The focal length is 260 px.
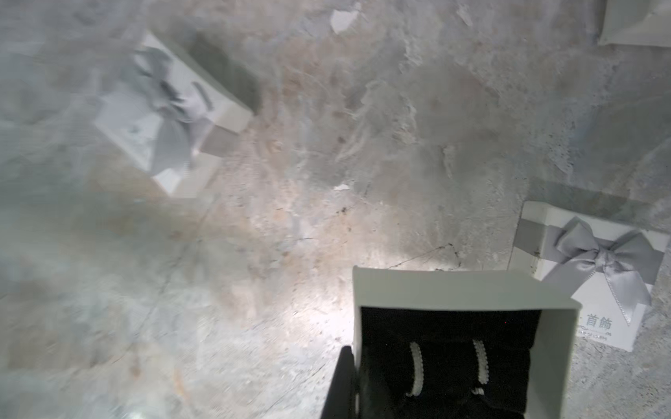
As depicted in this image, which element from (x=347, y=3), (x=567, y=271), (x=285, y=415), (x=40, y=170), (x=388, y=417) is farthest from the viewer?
(x=40, y=170)

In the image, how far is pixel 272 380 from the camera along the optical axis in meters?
0.224

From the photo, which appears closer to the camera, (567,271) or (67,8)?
(567,271)

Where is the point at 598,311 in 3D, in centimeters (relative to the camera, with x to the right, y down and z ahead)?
(16.8, 6.1, 15.7)

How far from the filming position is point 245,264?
0.723 ft

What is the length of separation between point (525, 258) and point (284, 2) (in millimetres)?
242

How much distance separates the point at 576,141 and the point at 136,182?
0.337m

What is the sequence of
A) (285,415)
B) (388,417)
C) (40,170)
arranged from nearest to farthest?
(388,417)
(285,415)
(40,170)

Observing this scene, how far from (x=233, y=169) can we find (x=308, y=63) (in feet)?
0.311

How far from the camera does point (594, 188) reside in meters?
0.173

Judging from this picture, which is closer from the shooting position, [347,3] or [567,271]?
[567,271]

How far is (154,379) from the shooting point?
243mm

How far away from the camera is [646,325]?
174mm

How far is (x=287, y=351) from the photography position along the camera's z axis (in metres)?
0.219

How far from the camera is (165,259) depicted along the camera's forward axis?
23.3 cm

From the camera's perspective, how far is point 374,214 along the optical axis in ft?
0.654

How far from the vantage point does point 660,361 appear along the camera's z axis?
6.82 inches

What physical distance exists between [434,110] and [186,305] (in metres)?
0.246

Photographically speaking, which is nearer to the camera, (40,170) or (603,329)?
(603,329)

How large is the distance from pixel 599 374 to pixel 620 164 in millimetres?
143

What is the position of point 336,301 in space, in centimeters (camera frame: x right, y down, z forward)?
(0.2, 6.8, 20.9)

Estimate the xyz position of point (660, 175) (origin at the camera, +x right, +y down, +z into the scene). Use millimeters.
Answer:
(223, -21, 165)

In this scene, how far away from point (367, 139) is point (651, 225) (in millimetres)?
206
